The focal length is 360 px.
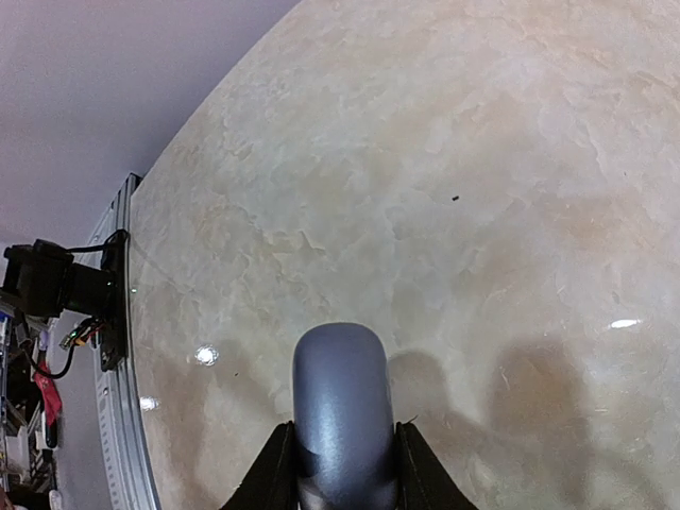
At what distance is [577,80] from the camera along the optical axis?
0.154 meters

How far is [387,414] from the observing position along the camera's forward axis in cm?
7.9

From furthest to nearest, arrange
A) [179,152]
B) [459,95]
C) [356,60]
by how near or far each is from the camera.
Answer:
[179,152] > [356,60] > [459,95]

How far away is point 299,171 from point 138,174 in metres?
0.417

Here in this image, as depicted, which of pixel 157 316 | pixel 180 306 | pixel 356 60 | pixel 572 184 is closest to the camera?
pixel 572 184

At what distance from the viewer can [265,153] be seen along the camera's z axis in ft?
0.971

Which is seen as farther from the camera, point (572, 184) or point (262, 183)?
point (262, 183)

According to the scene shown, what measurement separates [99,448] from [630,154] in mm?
598

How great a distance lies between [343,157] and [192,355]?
0.199 metres

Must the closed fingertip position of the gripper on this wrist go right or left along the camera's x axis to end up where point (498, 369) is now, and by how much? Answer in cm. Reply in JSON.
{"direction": "right", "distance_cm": 6.8}

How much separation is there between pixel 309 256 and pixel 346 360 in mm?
150

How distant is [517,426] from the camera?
13.1cm

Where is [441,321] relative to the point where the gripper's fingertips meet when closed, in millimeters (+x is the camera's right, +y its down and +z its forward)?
(47, -20, 74)

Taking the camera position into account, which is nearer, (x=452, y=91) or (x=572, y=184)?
(x=572, y=184)

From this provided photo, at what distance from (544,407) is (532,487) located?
0.119 ft

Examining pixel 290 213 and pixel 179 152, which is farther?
pixel 179 152

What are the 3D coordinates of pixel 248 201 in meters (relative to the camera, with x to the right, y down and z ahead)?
(-0.077, -0.043, 0.289)

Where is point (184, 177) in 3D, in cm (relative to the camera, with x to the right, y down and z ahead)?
(-18.0, -8.7, 38.3)

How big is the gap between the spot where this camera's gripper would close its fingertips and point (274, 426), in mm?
133

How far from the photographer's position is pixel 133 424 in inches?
12.34

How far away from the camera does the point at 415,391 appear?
164 mm

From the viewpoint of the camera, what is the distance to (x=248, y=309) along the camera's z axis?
0.250 m

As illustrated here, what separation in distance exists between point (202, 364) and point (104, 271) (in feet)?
0.793

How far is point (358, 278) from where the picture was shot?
0.203 meters

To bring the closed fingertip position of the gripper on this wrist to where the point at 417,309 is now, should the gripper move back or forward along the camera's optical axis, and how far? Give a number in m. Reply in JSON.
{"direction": "forward", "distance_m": 0.084}

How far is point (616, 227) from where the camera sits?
5.06 inches

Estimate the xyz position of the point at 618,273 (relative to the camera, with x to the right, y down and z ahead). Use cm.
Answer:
(11.9, 0.9, 12.4)
